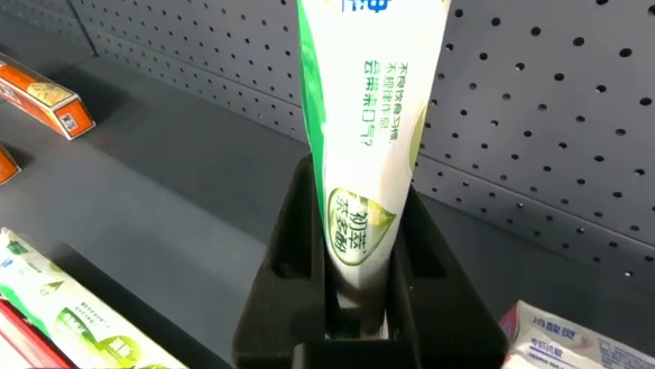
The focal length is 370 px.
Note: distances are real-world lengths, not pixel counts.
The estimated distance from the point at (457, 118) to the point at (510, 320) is 15.9 cm.
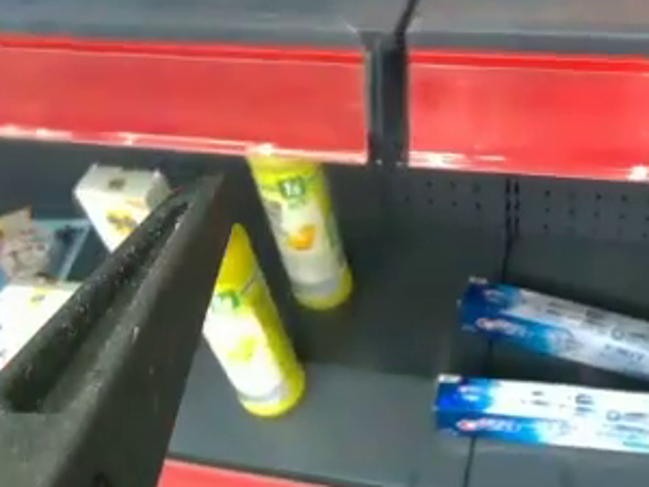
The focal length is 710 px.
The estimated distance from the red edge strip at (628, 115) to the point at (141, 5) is 18.0 cm.
